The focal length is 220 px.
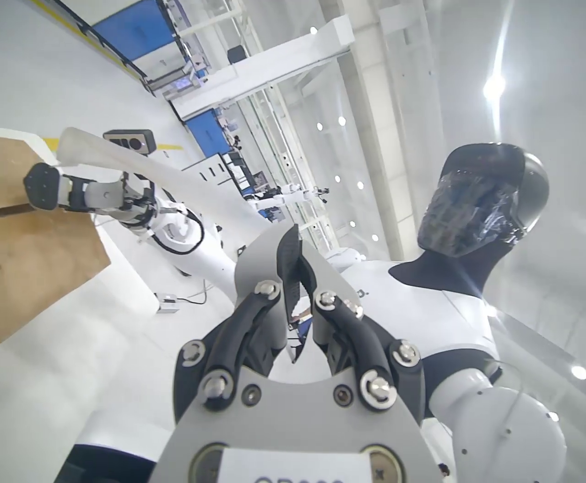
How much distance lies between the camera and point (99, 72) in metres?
2.435

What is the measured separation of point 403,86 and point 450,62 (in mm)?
1675

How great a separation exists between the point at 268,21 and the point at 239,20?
746mm

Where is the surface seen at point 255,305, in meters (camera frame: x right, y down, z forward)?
(-0.017, 0.025, 0.085)

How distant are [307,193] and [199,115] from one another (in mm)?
5538

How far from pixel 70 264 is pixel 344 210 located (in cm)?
831.7

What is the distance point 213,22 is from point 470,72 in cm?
586.9

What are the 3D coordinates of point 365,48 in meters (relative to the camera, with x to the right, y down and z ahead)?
(1.700, -4.958, 5.350)

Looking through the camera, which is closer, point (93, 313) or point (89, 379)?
point (89, 379)

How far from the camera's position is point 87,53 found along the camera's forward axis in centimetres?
229.6

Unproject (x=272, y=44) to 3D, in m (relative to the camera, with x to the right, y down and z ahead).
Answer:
(-0.726, -5.398, 5.712)

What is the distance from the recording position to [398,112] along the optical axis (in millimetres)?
6027

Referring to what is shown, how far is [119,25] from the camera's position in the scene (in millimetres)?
2592

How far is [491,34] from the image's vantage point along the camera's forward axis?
306.1 cm

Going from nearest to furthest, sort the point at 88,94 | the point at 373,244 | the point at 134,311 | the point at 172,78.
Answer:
1. the point at 134,311
2. the point at 88,94
3. the point at 172,78
4. the point at 373,244

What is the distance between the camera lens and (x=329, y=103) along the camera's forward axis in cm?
675.7

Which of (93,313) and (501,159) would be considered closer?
(501,159)

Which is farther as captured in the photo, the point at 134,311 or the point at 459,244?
the point at 134,311

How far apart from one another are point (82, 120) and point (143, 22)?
229.1 cm

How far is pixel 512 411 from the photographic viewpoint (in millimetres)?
216

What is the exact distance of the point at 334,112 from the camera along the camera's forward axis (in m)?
6.814

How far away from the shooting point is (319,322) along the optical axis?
0.087 m

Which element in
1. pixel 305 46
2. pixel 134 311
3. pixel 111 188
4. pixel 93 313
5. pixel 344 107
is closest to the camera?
pixel 111 188
